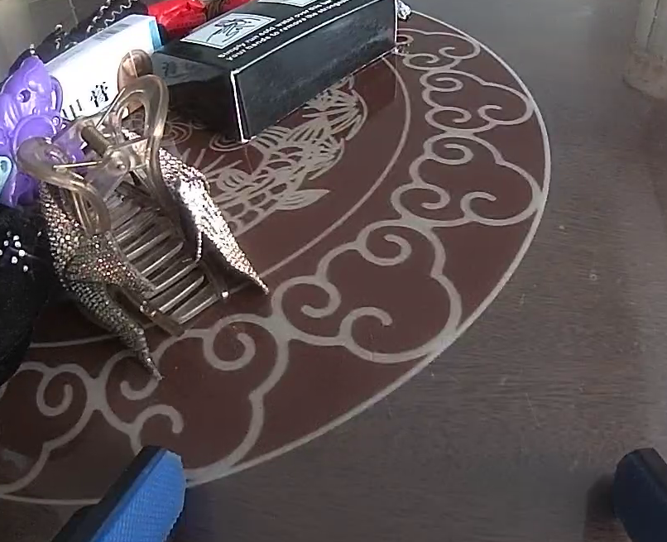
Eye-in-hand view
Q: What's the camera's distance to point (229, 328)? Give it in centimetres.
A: 13.5cm
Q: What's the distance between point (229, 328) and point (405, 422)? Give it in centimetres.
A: 5.4cm
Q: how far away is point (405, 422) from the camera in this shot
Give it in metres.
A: 0.113m
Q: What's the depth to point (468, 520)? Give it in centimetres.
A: 9.6cm
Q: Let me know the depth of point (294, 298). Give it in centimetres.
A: 14.0cm
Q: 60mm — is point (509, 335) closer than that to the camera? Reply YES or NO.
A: NO
